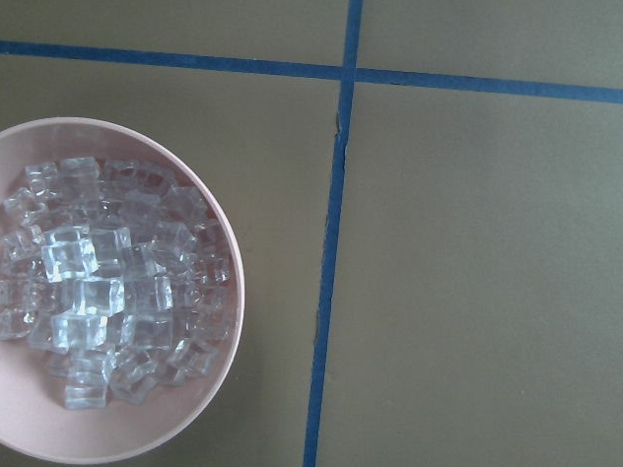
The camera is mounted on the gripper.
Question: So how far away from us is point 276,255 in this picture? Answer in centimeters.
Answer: It's roughly 35 cm from the lens.

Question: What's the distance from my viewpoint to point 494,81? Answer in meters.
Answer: 0.33 m, roughly.

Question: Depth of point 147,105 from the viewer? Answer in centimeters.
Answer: That's 35 cm.

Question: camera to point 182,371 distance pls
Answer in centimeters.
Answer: About 31 cm.

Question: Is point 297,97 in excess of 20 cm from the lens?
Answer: yep

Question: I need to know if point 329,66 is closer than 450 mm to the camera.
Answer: yep

